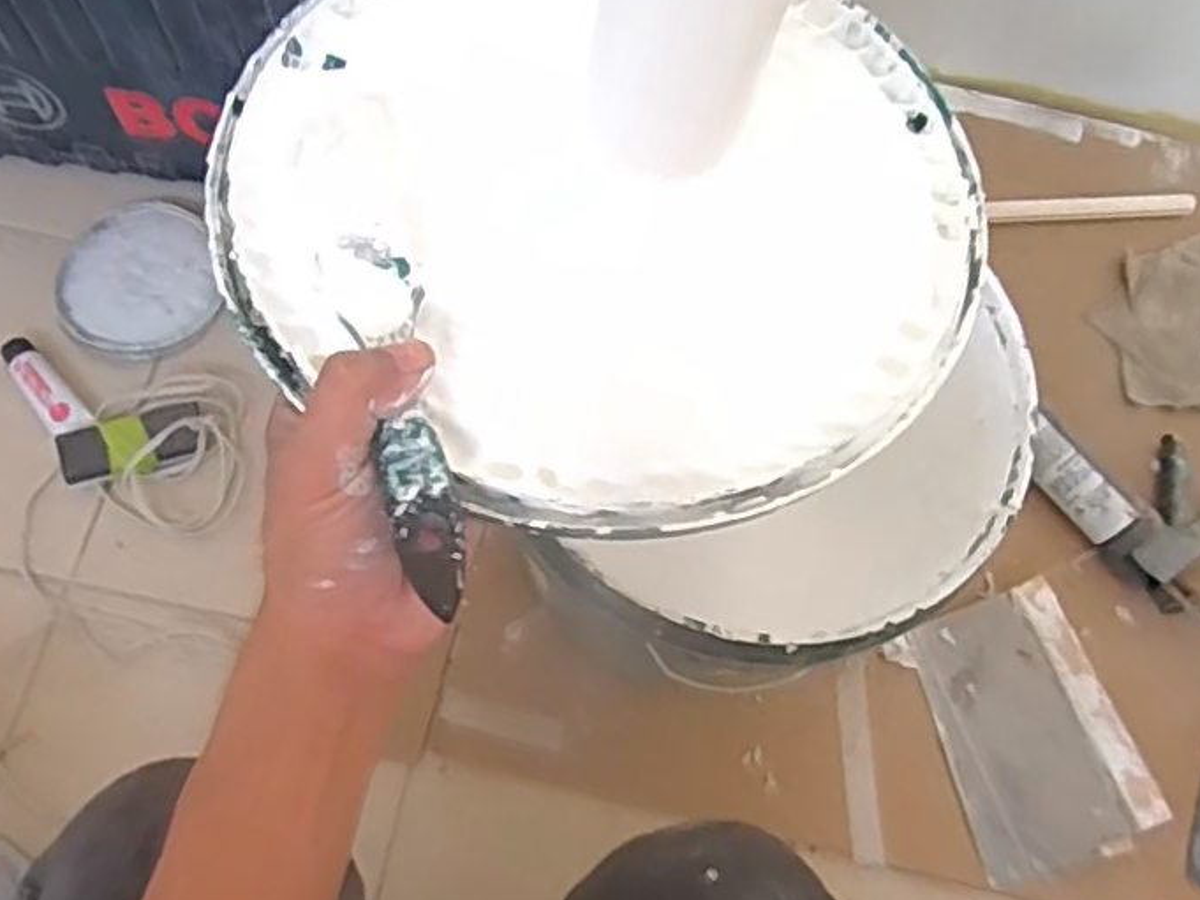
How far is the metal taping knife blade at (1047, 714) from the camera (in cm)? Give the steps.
Edge pixels: (970, 604), (1092, 866)
Real size ≈ 23.3 cm
Size in pixels = √((1092 - 970)² + (866 - 604)²) = 289 px
Focal length ≈ 980 px
Distance from the camera = focal length · real size / size in pixels = 980 · 23.3 / 289 = 79.0 cm
